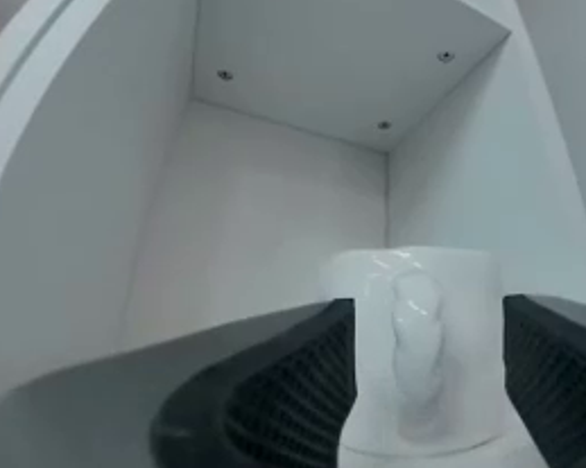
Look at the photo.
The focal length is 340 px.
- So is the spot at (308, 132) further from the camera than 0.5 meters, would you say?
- no
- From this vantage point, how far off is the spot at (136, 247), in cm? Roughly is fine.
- About 32 centimeters from the camera.
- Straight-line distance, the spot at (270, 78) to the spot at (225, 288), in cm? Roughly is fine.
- The distance is about 21 centimeters.
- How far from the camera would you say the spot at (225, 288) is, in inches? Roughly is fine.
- The depth is 14 inches.
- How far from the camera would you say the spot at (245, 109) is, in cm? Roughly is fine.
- 39 centimeters from the camera.
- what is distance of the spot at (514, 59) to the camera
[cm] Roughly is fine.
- Roughly 21 centimeters from the viewpoint.
